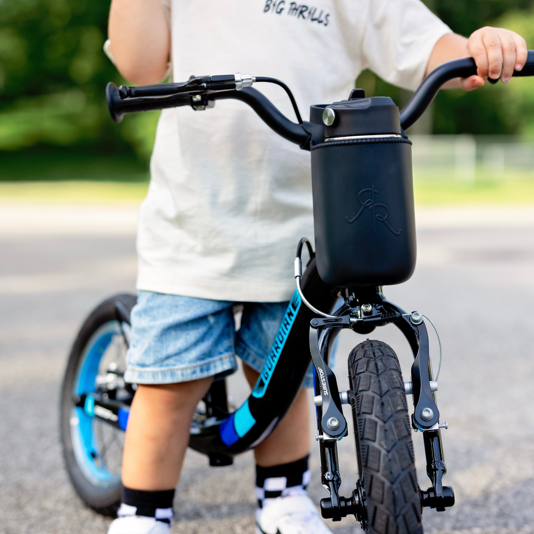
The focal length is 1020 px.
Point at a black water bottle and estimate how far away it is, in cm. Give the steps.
Location: (362, 193)
Endpoints: (356, 89), (367, 284)
Apparent span = √((367 - 356)² + (284 - 89)²) = 195 px
Physical span ≈ 16.5 cm
Depth = focal length × physical span / apparent span = 1020 × 16.5 / 195 = 86.3 cm
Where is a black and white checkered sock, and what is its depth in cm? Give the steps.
Location: (281, 480)
Endpoints: (256, 491), (309, 470)
Apparent span = √((309 - 256)² + (491 - 470)²) = 57 px
Physical span ≈ 7.0 cm
Depth = focal length × physical span / apparent span = 1020 × 7.0 / 57 = 125.3 cm
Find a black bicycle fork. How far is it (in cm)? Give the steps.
Location: (331, 400)
Endpoints: (363, 289), (365, 528)
Apparent span = √((365 - 363)² + (528 - 289)²) = 239 px
Physical span ≈ 20.3 cm
Depth = focal length × physical span / apparent span = 1020 × 20.3 / 239 = 86.6 cm
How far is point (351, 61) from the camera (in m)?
1.144
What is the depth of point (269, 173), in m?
1.099
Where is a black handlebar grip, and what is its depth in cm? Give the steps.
Location: (139, 103)
Endpoints: (108, 103), (188, 102)
Apparent span = √((188 - 108)² + (103 - 102)²) = 80 px
Physical span ≈ 7.5 cm
Depth = focal length × physical span / apparent span = 1020 × 7.5 / 80 = 95.6 cm
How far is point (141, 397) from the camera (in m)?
1.130
